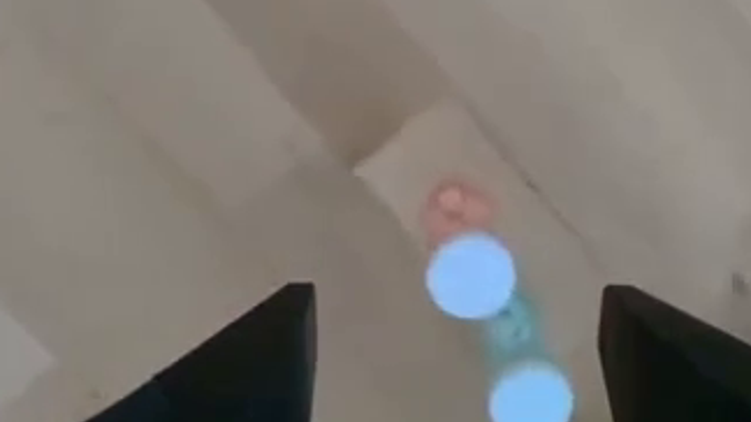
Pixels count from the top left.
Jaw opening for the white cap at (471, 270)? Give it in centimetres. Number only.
2.7
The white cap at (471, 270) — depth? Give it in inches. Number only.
8.9
